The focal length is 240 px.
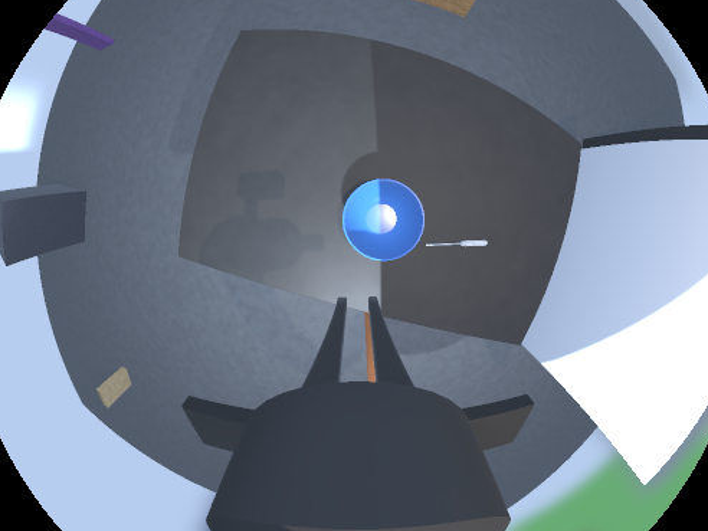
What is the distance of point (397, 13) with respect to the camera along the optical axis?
2.942 feet

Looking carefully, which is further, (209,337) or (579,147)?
(209,337)

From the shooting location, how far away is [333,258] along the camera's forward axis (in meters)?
0.486

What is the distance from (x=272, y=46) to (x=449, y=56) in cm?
118.5

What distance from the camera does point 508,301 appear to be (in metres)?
0.504

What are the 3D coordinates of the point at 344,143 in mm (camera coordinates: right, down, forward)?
(-18, -235, 430)

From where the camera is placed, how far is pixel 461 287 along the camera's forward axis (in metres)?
0.497

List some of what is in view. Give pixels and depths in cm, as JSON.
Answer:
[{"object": "bowl", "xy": [383, 219], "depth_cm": 46.2}, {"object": "screwdriver", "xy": [464, 243], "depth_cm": 46.2}]

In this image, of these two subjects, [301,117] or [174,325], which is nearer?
[301,117]

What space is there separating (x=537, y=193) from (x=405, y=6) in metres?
1.501

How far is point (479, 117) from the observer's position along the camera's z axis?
0.405 meters

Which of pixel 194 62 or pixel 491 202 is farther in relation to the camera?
pixel 194 62

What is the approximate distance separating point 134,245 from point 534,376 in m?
3.273

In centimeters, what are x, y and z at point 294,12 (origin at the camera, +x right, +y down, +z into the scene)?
(-37.1, -156.5, 89.6)

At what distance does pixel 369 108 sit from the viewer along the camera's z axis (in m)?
0.411

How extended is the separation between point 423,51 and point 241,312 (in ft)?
6.218

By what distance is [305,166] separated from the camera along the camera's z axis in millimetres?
442

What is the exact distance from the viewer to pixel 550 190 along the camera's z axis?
435mm
